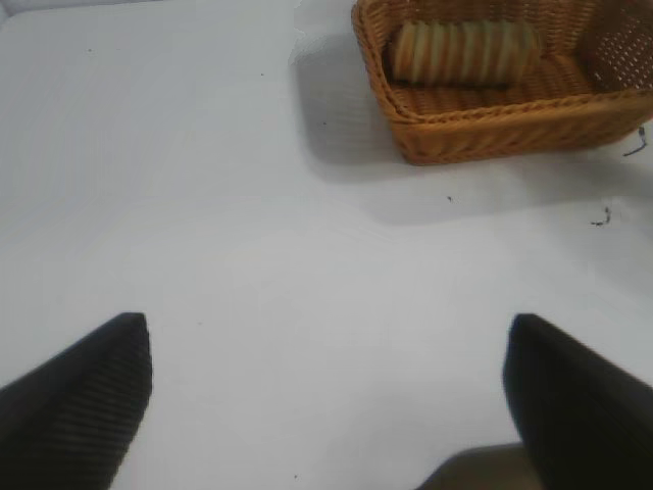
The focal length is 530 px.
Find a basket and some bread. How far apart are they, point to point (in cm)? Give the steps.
Basket: at (491, 112), depth ≈ 37.8 cm
Bread: at (463, 50), depth ≈ 46.5 cm
Gap in the image plane ≈ 7.4 cm
Depth gap = 46.5 - 37.8 = 8.7 cm
Total distance = sqrt(gap in the image plane^2 + depth gap^2) = sqrt(7.4^2 + 8.7^2) = 11.4 cm
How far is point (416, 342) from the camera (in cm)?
35.2
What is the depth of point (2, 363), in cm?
35.0
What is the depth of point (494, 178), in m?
0.439
